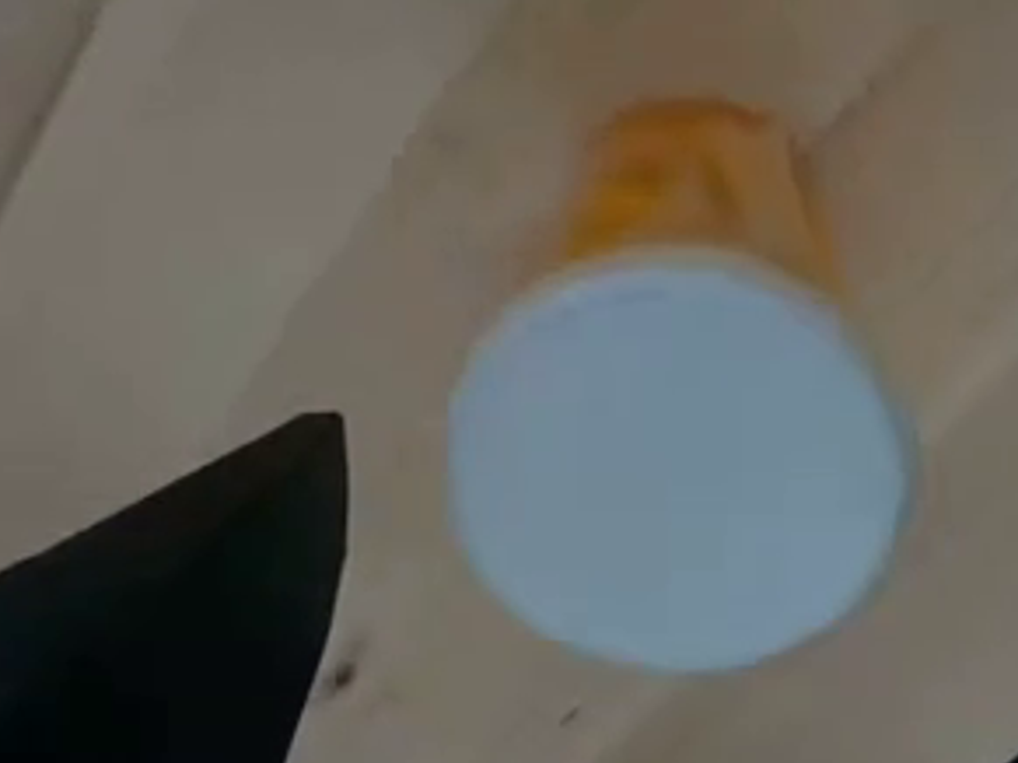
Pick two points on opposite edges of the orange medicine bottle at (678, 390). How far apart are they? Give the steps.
Actual size ≈ 4.0 cm
Opposite edges: (450, 484), (845, 322)
Size in pixels = sqrt((845 - 450)^2 + (484 - 322)^2) = 427 px
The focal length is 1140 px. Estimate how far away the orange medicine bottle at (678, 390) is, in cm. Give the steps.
Depth = focal length * actual size / size in pixels = 1140 * 4.0 / 427 = 10.7 cm
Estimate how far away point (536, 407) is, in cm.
10.4
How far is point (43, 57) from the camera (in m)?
0.163
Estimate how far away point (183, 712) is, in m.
0.073
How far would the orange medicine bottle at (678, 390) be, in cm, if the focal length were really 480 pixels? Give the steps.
Depth = focal length * actual size / size in pixels = 480 * 4.0 / 427 = 4.5 cm
